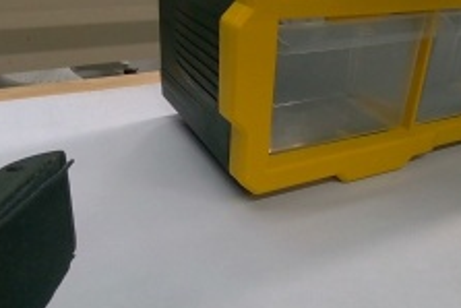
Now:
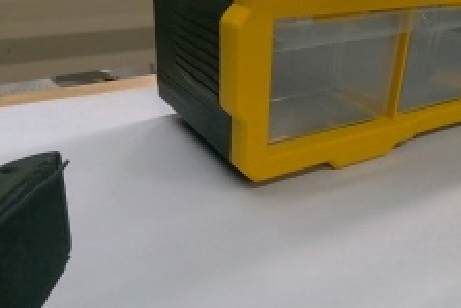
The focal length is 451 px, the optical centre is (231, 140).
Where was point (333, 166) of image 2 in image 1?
[342, 179]
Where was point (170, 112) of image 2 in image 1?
[172, 113]
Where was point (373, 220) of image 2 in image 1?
[381, 243]
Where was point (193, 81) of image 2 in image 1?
[193, 83]
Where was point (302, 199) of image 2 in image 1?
[305, 215]
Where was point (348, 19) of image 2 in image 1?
[363, 22]
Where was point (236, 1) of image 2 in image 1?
out of view
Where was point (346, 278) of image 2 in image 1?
out of view
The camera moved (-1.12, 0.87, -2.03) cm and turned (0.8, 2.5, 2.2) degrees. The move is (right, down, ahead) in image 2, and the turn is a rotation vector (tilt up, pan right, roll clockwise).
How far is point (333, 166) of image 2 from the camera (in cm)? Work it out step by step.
Same point in image 1: (342, 179)
Lens distortion: small
Without the rotation = (342, 179) rotated by (-0.8, -2.5, -2.2) degrees = (323, 181)
Parallax in y = 181 - 166 = 15 px
Pixels from centre = 181 - 140 = 41 px
Depth = (focal length * move down - pixels from centre * move ahead) / parallax = (451 * 0.87 - 41 * (-2.03)) / 15 = (392.37 - (-83.23)) / 15 = 475.6 / 15 = 31.7 cm
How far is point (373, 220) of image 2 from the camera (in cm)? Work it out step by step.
Same point in image 1: (381, 243)
Lens distortion: small
Without the rotation = (381, 243) rotated by (-0.8, -2.5, -2.2) degrees = (364, 243)
Parallax in y = 243 - 220 = 23 px
Pixels from centre = 243 - 140 = 103 px
Depth = (focal length * move down - pixels from centre * move ahead) / parallax = (451 * 0.87 - 103 * (-2.03)) / 23 = (392.37 - (-209.09)) / 23 = 601.46 / 23 = 26.2 cm
